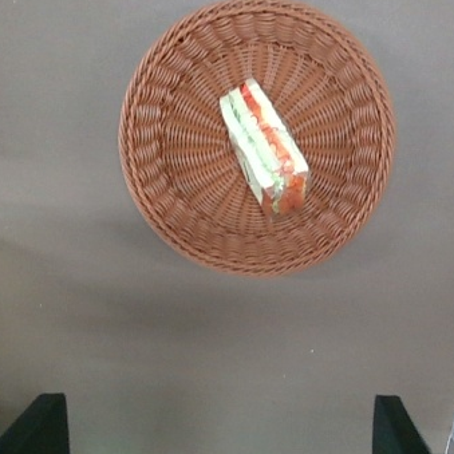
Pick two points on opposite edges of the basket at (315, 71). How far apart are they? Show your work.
Real span ≈ 29.0 cm
Edges: (119, 136), (394, 136)
Span in pixels = 394 − 119 = 275 px
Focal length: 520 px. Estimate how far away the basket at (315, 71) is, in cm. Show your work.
Depth = focal length × real span / span in pixels = 520 × 29.0 / 275 = 54.8 cm
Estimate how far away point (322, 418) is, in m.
0.69
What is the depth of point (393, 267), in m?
0.64
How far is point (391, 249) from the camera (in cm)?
63.6
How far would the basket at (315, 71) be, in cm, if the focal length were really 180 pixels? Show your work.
Depth = focal length × real span / span in pixels = 180 × 29.0 / 275 = 19.0 cm
